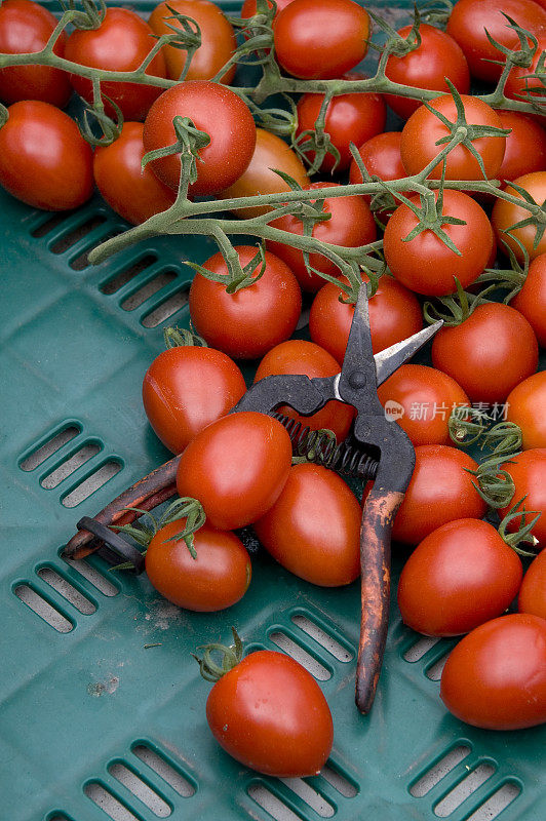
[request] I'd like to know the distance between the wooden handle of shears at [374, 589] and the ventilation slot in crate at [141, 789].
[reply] about 5.3 inches
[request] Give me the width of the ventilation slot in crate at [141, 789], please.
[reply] about 0.3 inches
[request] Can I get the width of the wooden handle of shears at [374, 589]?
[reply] about 0.4 inches
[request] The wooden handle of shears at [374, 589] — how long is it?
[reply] about 3.9 inches
